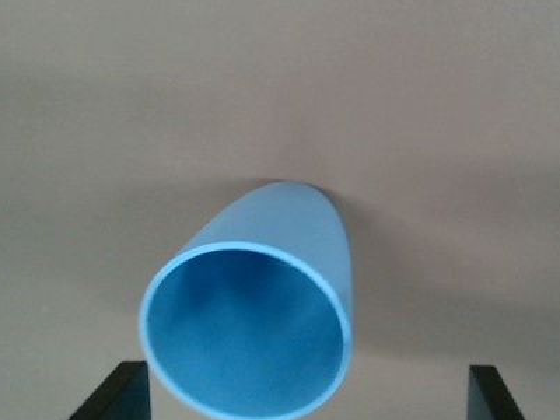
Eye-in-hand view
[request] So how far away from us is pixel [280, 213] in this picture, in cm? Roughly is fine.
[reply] 23 cm
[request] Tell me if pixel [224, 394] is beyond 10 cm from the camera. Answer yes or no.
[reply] Yes
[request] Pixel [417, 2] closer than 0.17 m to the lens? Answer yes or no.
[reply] No
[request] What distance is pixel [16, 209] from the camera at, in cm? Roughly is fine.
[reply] 32 cm
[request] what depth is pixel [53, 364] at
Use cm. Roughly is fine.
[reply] 36 cm
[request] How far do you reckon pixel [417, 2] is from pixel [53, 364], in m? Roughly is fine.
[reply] 0.30 m
